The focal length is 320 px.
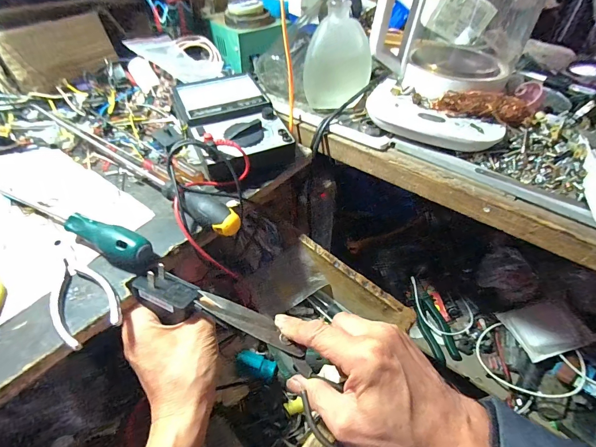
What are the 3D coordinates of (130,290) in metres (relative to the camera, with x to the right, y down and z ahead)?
(-0.150, 0.060, 0.288)

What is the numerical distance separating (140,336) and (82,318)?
0.159 ft

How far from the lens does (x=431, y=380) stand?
236 millimetres

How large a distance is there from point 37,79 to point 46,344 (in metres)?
0.393

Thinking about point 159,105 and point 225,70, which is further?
point 225,70

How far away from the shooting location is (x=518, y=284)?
1.923ft

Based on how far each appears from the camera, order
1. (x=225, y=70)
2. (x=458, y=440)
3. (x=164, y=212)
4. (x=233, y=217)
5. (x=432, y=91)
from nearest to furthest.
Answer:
(x=458, y=440) → (x=233, y=217) → (x=164, y=212) → (x=432, y=91) → (x=225, y=70)

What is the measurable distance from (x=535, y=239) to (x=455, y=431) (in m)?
0.231

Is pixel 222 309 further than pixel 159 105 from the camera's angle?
No

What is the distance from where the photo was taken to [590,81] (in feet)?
1.439

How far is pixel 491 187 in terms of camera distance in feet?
1.175

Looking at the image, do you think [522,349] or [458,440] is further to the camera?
[522,349]

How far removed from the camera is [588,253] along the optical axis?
1.042ft

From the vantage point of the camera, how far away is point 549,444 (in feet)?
0.737

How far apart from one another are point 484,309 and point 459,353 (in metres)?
0.100

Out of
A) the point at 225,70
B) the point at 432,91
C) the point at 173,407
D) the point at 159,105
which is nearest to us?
the point at 173,407

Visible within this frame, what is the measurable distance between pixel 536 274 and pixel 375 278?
30.6 cm

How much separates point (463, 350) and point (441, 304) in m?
0.095

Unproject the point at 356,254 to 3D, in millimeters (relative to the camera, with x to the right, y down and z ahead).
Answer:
(141, 75, 773)

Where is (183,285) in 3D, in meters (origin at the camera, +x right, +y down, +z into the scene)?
(-0.105, 0.057, 0.295)

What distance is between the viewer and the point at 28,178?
1.232 ft

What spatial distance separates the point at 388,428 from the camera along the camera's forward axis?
21.4 centimetres

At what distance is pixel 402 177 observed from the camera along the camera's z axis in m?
0.406
